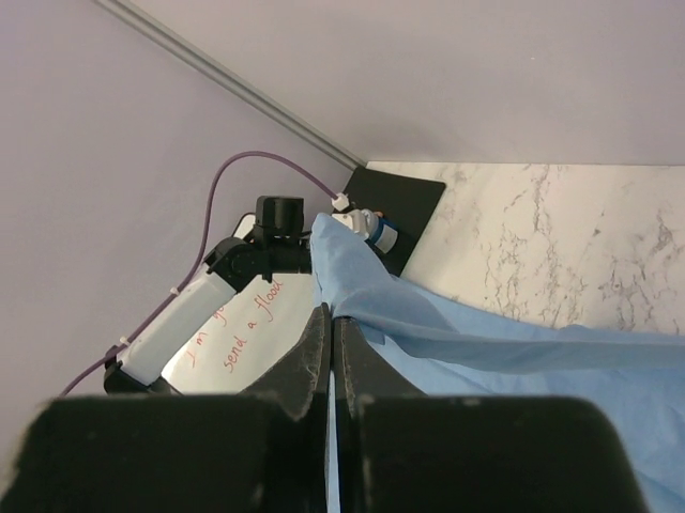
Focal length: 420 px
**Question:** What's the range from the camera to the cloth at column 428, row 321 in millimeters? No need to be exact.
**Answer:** 186 mm.

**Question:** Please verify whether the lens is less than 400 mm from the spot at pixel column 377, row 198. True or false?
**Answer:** False.

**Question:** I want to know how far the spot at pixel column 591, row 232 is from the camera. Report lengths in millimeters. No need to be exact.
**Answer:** 490 mm.

